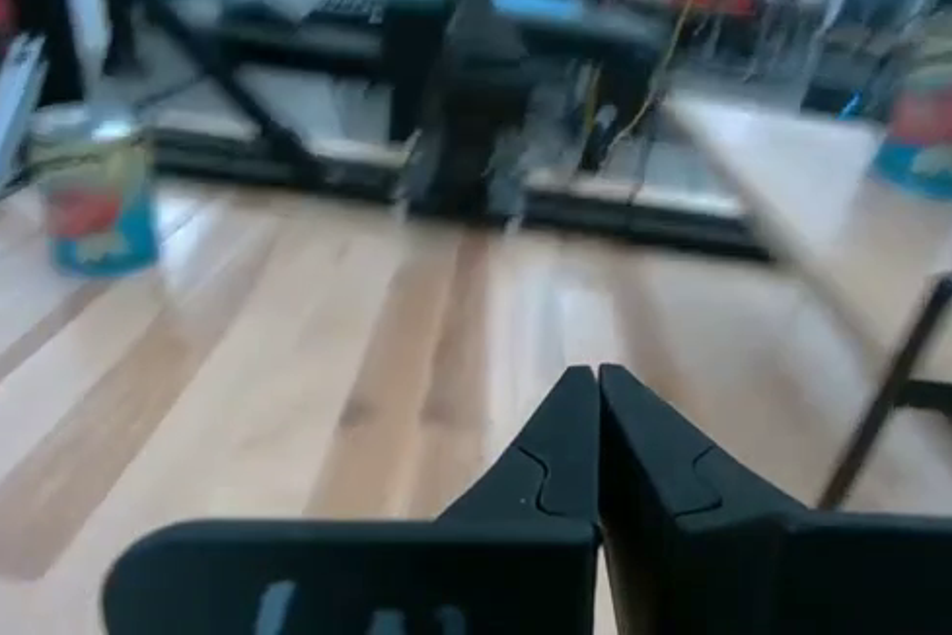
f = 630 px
How long is the can at pixel (88,150) from one end to the other? Answer in centimeters.
~11.3 cm
